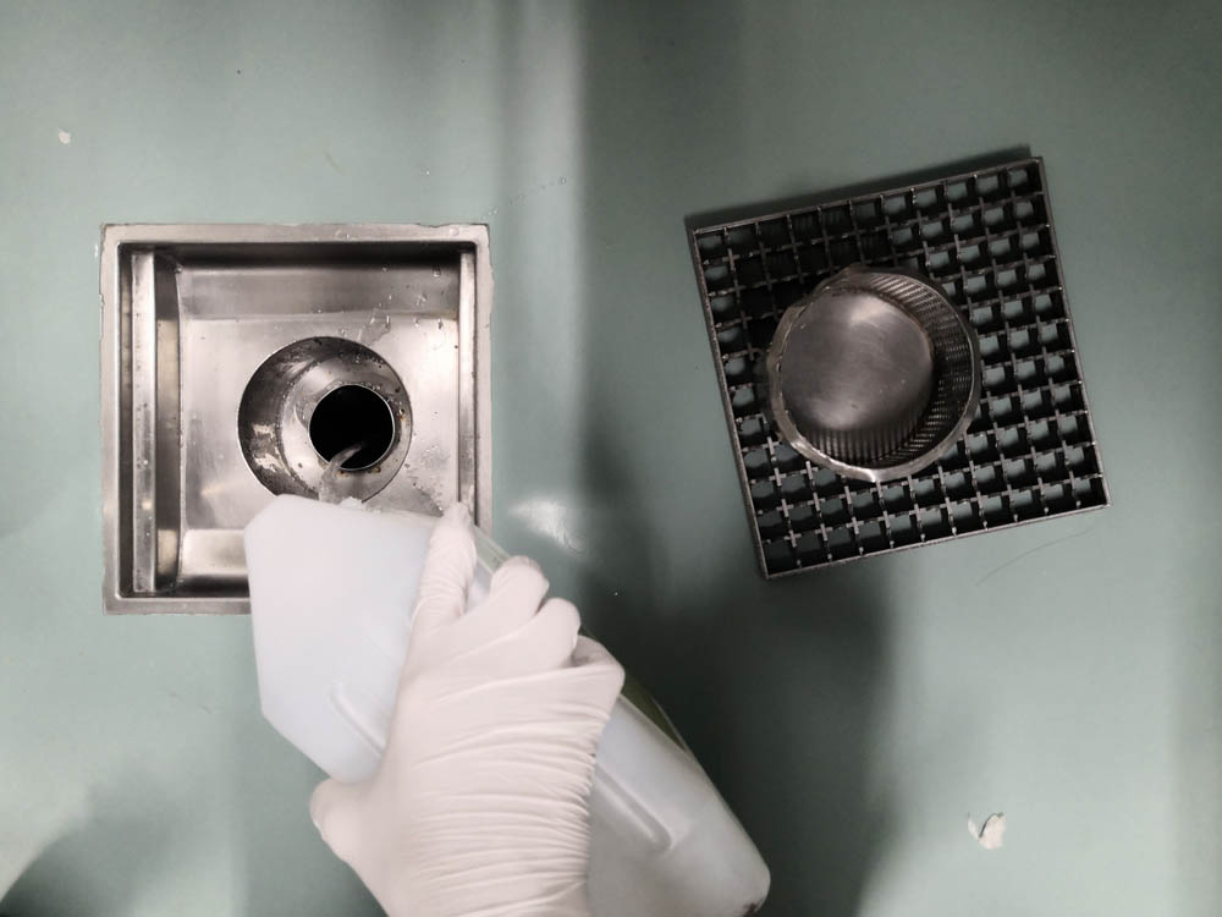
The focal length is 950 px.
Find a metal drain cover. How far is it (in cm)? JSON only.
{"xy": [1005, 319], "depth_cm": 58.8}
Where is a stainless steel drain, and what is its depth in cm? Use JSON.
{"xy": [281, 390], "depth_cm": 63.3}
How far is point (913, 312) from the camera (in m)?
0.563
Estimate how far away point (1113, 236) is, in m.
0.598
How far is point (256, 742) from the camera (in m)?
0.586
